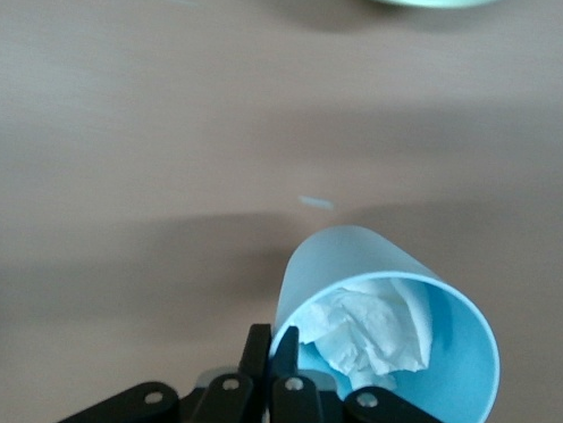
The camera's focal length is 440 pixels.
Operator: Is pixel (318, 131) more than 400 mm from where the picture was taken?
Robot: no
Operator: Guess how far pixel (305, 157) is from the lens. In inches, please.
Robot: about 9.7 in
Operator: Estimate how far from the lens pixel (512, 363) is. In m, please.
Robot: about 0.291 m
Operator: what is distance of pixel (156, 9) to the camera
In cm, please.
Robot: about 22.2 cm
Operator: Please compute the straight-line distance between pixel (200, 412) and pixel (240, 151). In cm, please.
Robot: about 16.0 cm
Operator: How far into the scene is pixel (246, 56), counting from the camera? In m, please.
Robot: about 0.231 m
